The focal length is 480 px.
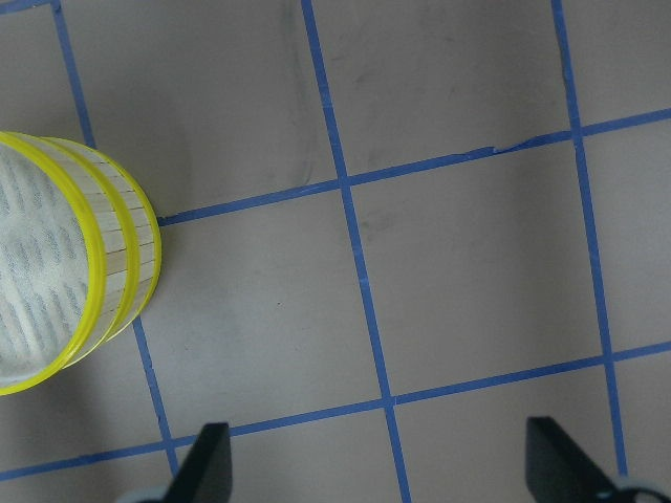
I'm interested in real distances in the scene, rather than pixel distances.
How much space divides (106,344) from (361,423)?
0.935ft

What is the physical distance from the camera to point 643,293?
0.50 metres

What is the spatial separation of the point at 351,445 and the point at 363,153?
0.31 metres

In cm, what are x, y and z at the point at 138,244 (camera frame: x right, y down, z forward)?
(-18.4, -0.3, 43.8)

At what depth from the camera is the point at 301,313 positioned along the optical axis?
19.95 inches

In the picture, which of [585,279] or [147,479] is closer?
[585,279]

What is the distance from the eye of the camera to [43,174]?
0.40 m

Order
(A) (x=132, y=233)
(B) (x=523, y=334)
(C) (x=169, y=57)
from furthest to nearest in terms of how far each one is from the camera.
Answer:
(B) (x=523, y=334) → (C) (x=169, y=57) → (A) (x=132, y=233)

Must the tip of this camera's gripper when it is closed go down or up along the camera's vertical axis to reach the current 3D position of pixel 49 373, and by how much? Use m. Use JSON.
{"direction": "down", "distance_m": 0.041}

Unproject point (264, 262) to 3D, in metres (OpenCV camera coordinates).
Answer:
(-0.080, 0.015, 0.500)

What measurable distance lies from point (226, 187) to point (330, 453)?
306 mm

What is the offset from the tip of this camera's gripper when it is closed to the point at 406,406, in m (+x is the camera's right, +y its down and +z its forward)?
(0.058, 0.109, 0.359)

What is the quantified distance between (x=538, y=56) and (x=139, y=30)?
0.39m

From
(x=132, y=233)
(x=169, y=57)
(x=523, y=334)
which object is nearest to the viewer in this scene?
(x=132, y=233)

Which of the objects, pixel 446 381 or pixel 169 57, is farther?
pixel 446 381

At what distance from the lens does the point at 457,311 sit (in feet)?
1.66

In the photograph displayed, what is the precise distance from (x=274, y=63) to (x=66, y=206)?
0.756 feet

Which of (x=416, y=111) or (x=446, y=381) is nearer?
(x=416, y=111)

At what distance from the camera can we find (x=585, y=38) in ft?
1.53

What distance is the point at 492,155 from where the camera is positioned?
0.48 meters

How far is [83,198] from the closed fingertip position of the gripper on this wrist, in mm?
317

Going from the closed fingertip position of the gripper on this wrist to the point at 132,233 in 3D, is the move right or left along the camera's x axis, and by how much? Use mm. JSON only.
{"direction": "left", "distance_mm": 196}

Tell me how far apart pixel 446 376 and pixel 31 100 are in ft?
1.67

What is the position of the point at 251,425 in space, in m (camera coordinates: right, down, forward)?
(-0.098, 0.193, 0.524)

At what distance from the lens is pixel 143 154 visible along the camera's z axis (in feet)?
1.60

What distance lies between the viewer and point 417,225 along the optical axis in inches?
19.41

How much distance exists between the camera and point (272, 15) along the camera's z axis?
0.47 m
